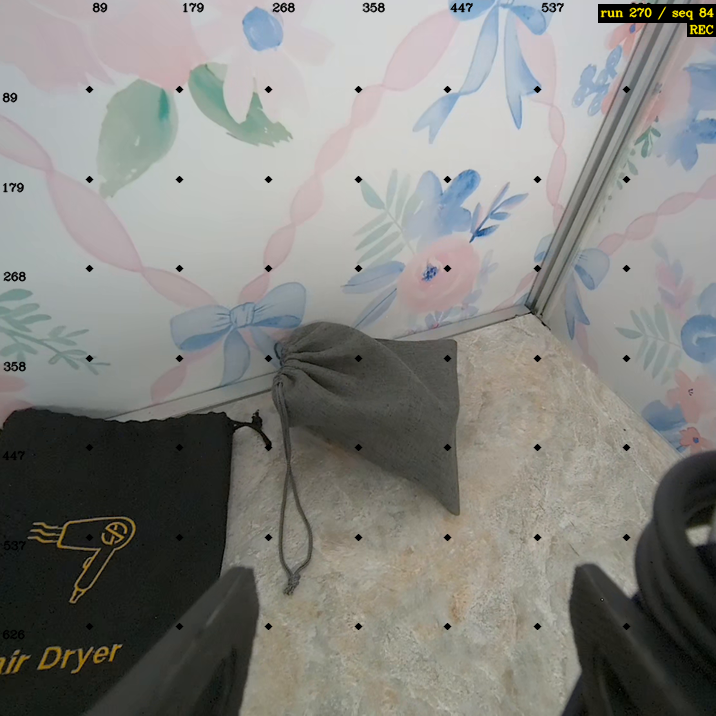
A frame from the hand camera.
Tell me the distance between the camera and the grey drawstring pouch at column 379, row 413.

41.1 centimeters

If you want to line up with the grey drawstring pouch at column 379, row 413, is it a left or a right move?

left

